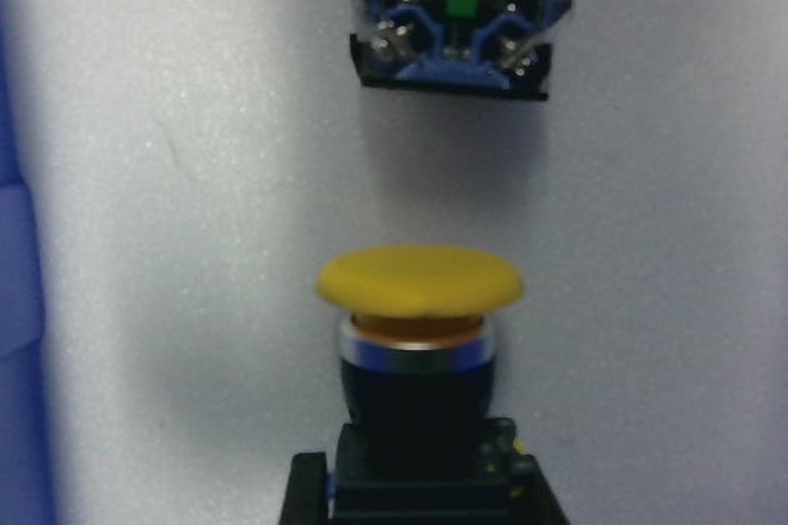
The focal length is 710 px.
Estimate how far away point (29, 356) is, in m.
0.172
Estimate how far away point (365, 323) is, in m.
0.147
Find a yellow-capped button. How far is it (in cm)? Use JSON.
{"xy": [407, 281], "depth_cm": 14.5}
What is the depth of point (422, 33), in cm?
13.6
